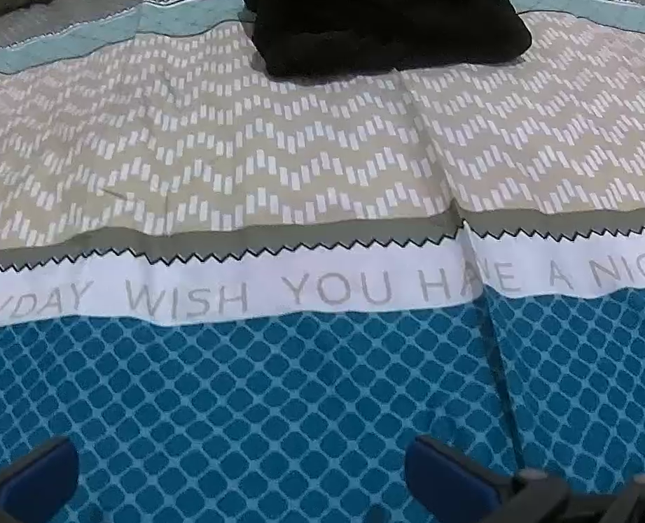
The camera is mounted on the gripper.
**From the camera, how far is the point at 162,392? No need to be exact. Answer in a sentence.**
The point at 162,392 appears at a camera distance of 22 cm.

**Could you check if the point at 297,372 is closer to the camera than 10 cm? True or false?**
false

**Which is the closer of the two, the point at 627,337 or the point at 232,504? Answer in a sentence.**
For the point at 627,337 versus the point at 232,504, closer to the camera is the point at 232,504.

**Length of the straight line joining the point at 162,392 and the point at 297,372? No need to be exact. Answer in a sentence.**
The distance of the point at 162,392 from the point at 297,372 is about 6 cm.

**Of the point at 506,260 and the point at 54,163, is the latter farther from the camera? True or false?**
true

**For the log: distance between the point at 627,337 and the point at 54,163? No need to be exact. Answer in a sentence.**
The direct distance between the point at 627,337 and the point at 54,163 works out to 38 cm.

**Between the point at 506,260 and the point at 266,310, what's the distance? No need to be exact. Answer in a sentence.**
A string stretched from the point at 506,260 to the point at 266,310 would measure 13 cm.

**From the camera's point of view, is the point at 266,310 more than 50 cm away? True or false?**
false

